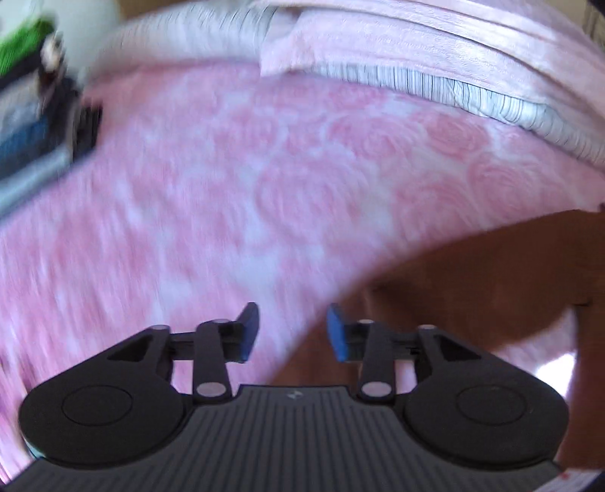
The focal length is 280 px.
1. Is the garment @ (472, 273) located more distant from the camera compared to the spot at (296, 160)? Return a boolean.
false
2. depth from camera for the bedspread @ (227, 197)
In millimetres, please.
Its depth is about 298 millimetres.
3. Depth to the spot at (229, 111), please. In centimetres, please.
About 39.9 centimetres from the camera.
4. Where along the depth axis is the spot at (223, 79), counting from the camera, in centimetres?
Depth: 46.7 centimetres.
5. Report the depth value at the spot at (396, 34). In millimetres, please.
The spot at (396, 34) sits about 322 millimetres away.
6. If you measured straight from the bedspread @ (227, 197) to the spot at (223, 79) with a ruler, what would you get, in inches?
It comes to 12.4 inches.
